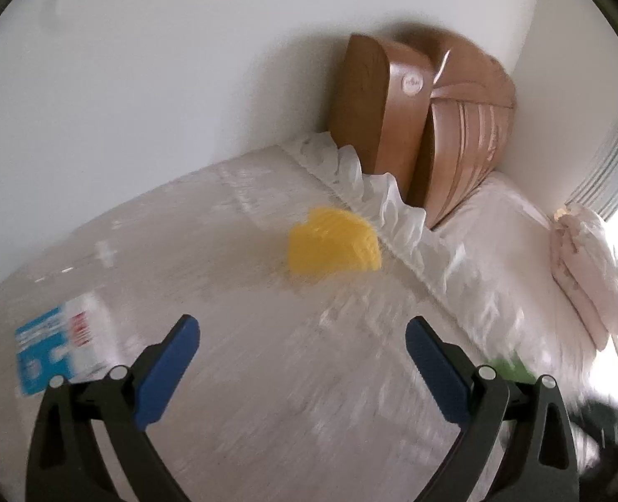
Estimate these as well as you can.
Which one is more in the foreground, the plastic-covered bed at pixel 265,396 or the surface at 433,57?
It's the plastic-covered bed at pixel 265,396.
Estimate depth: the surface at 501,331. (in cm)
Roughly 21.6 centimeters from the viewpoint.
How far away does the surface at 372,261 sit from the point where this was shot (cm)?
About 22.0 centimeters.
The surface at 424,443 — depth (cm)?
Roughly 15.1 centimeters.
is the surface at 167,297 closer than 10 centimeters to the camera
no
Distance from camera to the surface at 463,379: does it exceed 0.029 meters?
yes
